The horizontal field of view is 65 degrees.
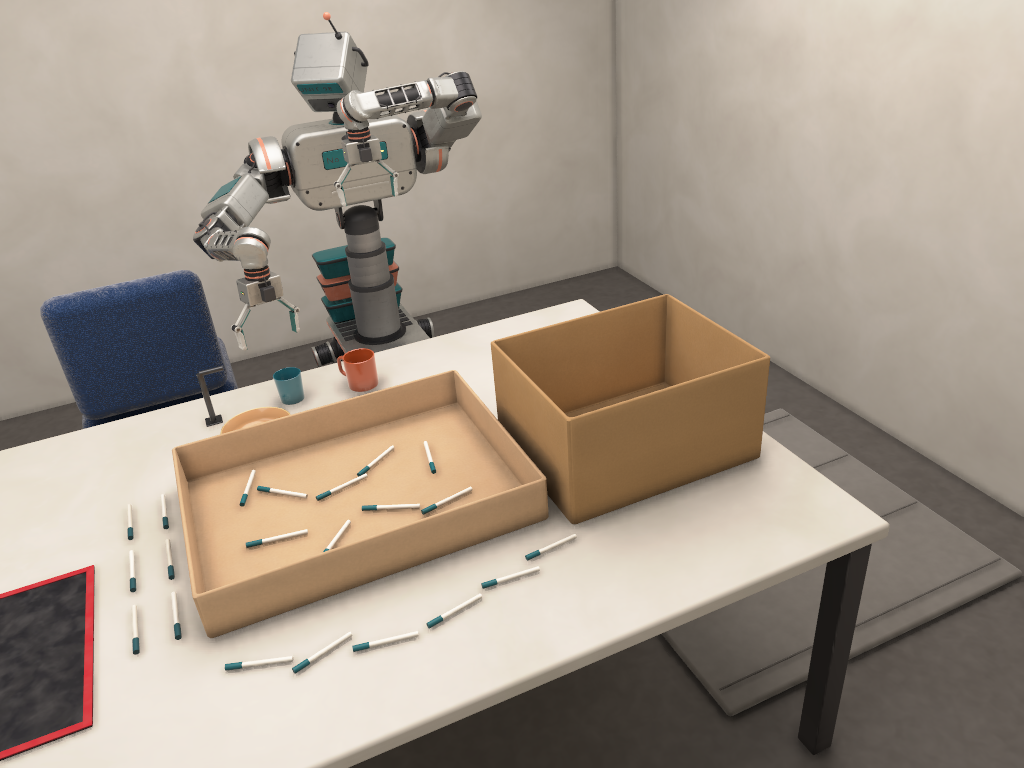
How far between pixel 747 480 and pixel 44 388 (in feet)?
11.094

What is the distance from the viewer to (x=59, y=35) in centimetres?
321.9

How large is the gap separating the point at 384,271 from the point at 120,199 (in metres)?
1.532

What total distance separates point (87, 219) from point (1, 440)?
3.512 feet

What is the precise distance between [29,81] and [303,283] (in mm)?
1414

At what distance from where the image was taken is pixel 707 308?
13.415ft

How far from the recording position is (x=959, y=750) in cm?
200.4

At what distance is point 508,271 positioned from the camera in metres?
4.547

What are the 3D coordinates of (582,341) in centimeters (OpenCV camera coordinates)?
(17.6, -10.6, 200.4)

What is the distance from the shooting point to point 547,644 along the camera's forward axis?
1.447 metres

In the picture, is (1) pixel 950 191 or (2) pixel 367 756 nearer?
(2) pixel 367 756

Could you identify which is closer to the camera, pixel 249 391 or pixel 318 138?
pixel 249 391

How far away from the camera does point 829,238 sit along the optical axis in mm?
3184

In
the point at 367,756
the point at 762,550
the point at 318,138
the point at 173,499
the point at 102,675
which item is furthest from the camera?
the point at 318,138

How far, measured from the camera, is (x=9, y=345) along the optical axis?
364.5cm

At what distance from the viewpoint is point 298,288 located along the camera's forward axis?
13.403 ft

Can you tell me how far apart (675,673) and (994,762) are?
0.788m

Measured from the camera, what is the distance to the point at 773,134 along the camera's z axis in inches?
130.57

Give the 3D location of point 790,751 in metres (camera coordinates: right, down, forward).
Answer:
(0.705, 0.930, 2.035)

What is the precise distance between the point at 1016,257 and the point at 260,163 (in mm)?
2349

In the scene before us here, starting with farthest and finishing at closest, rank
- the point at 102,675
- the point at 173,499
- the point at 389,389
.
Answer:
the point at 389,389, the point at 173,499, the point at 102,675

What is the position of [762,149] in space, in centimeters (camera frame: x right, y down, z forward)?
(106.0, -99.2, 340.1)
